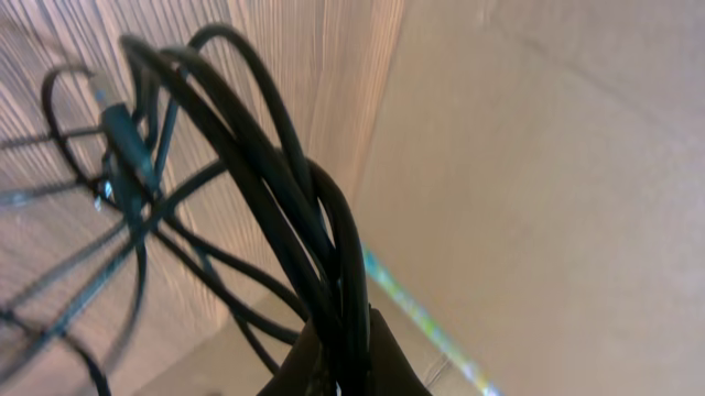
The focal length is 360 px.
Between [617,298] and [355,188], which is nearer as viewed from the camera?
[617,298]

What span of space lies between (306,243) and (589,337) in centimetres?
66.2

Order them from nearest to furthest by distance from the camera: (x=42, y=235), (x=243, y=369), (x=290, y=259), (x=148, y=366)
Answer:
(x=290, y=259) < (x=42, y=235) < (x=148, y=366) < (x=243, y=369)

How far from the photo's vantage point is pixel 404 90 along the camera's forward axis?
60.8 cm

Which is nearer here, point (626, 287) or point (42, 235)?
point (42, 235)

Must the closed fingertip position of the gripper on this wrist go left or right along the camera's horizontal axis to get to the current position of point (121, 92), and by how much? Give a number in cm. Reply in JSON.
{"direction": "left", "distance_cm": 20.5}

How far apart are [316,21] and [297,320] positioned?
73.7 cm

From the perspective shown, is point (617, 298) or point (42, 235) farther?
point (617, 298)

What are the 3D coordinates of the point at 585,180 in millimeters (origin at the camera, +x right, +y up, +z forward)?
(299, 23, 459)

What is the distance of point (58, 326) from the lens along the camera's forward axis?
1.511 ft

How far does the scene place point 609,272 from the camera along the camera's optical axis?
0.494m

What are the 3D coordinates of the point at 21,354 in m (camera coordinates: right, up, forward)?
(-0.422, -0.199, 0.452)

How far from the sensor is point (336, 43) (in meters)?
0.467

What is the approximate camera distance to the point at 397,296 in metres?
1.001

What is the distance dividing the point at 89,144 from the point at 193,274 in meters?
0.330

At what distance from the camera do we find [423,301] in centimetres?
92.7

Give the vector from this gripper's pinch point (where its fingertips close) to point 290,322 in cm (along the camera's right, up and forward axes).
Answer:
(-16.2, -28.6, 82.4)

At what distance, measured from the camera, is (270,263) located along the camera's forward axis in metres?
0.803

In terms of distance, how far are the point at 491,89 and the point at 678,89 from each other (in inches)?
7.76

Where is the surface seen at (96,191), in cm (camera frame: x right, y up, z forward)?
(-26.4, 0.7, 36.4)

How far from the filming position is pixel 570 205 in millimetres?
491

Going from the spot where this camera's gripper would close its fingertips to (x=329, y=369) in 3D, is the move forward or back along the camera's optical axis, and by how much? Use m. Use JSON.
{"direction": "back", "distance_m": 0.020}

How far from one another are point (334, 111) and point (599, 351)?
57.8 cm

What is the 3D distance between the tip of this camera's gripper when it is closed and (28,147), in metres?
0.340

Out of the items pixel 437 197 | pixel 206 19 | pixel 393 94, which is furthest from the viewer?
pixel 437 197

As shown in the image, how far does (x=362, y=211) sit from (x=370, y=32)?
1.626ft

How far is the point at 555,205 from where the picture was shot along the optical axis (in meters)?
0.508
